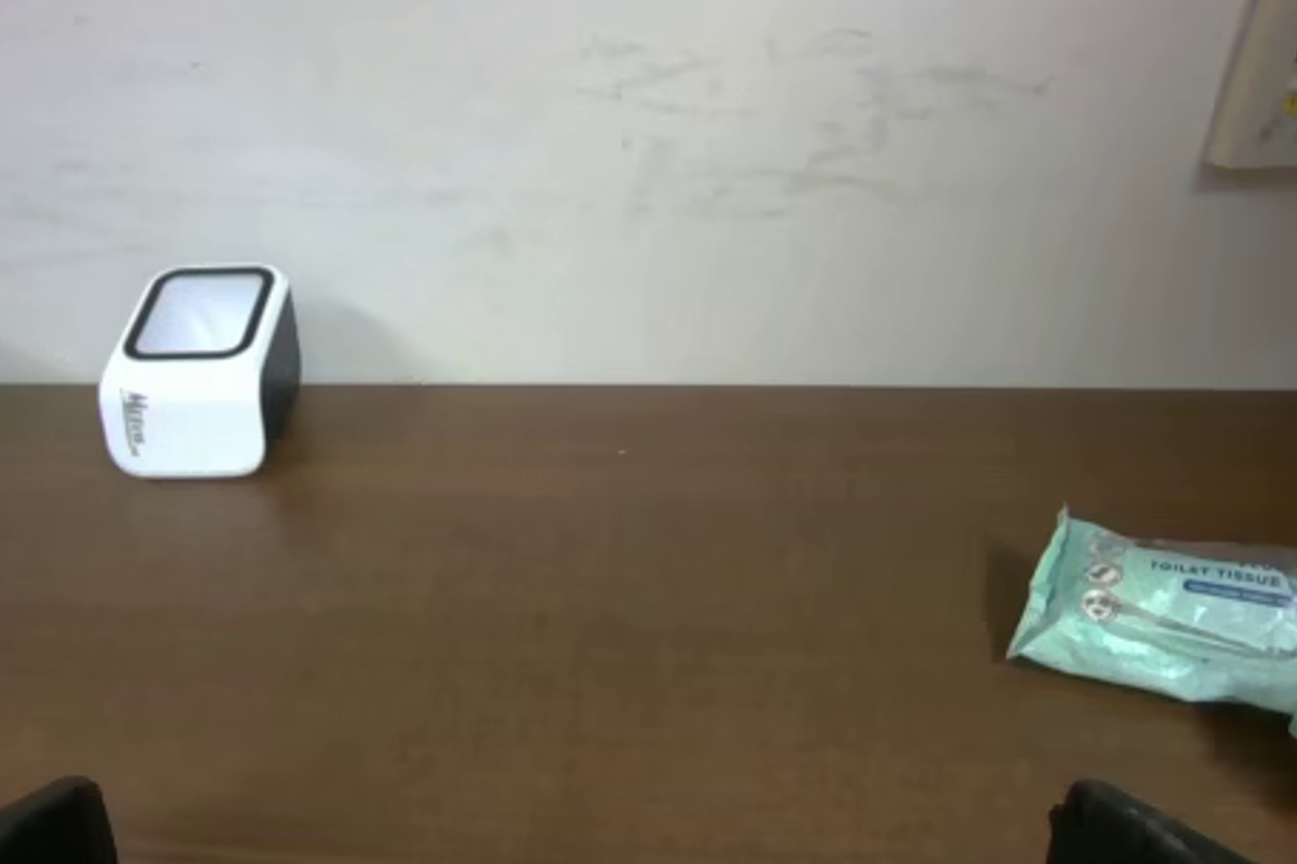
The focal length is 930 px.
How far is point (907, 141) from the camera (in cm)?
54.0
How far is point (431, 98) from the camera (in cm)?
55.3
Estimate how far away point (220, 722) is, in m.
0.35
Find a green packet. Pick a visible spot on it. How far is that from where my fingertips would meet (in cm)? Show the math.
Where the fingertips would meet: pixel (565, 832), depth ~ 9.5 cm
Green packet: pixel (1198, 623), depth ~ 33.8 cm
Forward = object depth - fingertip depth = 33.8 - 9.5 = 24.3 cm
Right of the fingertips ~ 23.3 cm
Down from the fingertips ~ 1.3 cm
Total distance = sqrt(forward**2 + right**2 + down**2) = sqrt(24.3**2 + 23.3**2 + 1.3**2) = 33.7 cm
